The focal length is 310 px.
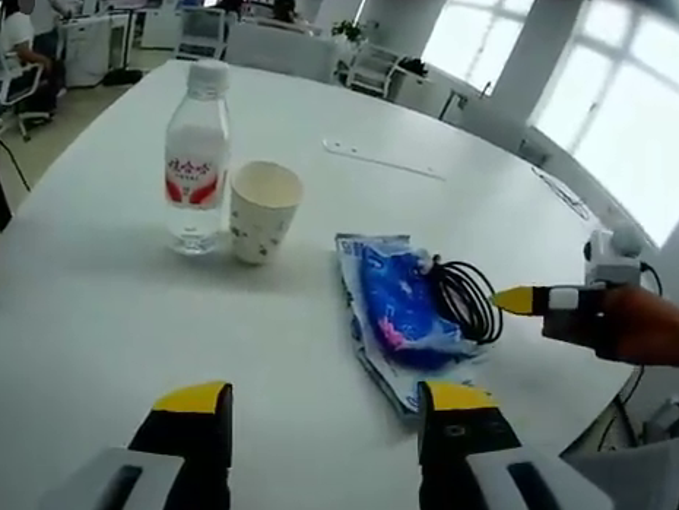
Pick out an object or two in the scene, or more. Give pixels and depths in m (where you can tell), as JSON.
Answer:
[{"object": "black coiled cable", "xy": [466, 298]}, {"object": "clear water bottle", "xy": [197, 158]}, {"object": "thin pale strip", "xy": [383, 158], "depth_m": 0.607}, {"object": "blue snack packet", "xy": [394, 314], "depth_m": 0.278}, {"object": "round white table", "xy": [69, 326], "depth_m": 0.172}, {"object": "paper cup", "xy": [263, 211], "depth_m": 0.240}]

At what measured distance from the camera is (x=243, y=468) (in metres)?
0.16

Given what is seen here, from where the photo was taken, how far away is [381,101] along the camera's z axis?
104.8 cm

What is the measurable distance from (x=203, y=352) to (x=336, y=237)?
0.18 m

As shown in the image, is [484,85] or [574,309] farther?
[484,85]

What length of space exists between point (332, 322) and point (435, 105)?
363.2 cm

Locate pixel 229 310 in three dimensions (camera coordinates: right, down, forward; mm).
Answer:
(-93, 47, 248)

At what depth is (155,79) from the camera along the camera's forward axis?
0.59m

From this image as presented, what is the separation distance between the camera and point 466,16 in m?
2.97

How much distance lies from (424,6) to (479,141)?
436.1cm

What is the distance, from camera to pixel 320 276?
31.4cm

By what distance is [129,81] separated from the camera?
2.31 meters

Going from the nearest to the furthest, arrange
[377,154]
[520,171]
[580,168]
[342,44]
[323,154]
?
[323,154], [377,154], [520,171], [580,168], [342,44]

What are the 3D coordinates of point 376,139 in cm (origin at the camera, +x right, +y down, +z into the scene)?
(8.7, -26.8, 68.3)

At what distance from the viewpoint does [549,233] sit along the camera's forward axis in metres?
0.71

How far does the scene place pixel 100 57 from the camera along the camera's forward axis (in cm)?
201.7

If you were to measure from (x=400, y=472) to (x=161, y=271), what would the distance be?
10.48 inches

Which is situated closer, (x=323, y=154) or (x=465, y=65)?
(x=323, y=154)
